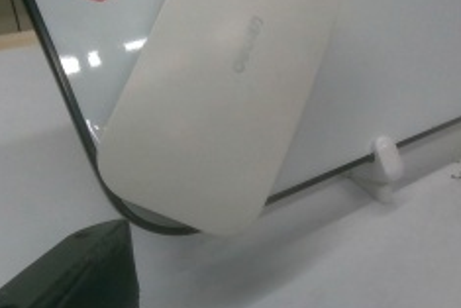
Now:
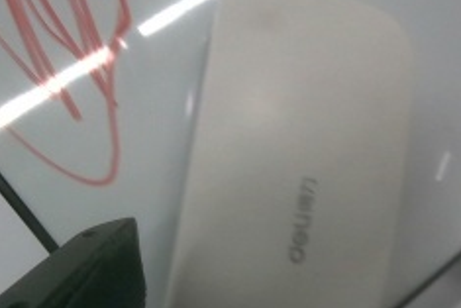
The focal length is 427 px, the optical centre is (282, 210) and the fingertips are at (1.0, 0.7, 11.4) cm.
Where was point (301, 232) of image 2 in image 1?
[244, 53]
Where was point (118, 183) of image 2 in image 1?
out of view
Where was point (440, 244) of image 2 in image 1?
[345, 148]
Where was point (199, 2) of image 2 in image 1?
out of view
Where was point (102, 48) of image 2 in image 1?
out of view
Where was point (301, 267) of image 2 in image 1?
[240, 76]
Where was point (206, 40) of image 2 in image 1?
out of view
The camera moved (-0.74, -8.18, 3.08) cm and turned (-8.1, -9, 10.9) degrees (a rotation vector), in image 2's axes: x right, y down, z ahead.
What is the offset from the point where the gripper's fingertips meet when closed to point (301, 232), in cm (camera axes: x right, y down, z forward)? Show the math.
Match in image 1: (244, 53)
Lens distortion: small
Without the rotation = (244, 53) rotated by (8.1, 9, -10.9) degrees = (274, -14)
Disparity in y = -14 - 232 = -246 px
Pixels from centre = -14 - 210 = -224 px
Depth = (focal length * move down - pixels from centre * move ahead) / disparity = (427 * (-8.18) - (-224) * 3.08) / (-246) = (-3492.86 - (-689.92)) / (-246) = -2802.94 / (-246) = 11.4 cm
Right of the camera = (x - centre x) * depth / focal length = (301 - 282) * 11.4 / 427 = 0.5 cm
Down from the camera = (y - centre y) * depth / focal length = (232 - 210) * 11.4 / 427 = 0.6 cm
From the fingertips = (right, down, depth) - fingertips = (0.5, 0.6, 11.4) - (1.0, 0.7, 11.4) = (-0.5, -0.1, 0.0) cm
If I closed now, would that point be between the fingertips? yes
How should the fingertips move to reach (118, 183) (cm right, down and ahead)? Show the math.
Match in image 1: out of view, so can't triangulate
Estimated depth ≈ 12.6 cm
Right of the camera = (x - centre x) * depth / focal length = (118 - 282) * 12.6 / 427 = -4.8 cm
Down from the camera = (y - centre y) * depth / focal length = (183 - 210) * 12.6 / 427 = -0.8 cm
From the fingertips = (right, down, depth) - fingertips = (-4.8, -0.8, 12.6) - (1.0, 0.7, 11.4) = (-5.8, -1.5, 1.2) cm
If I closed now, would that point be between the fingertips? no
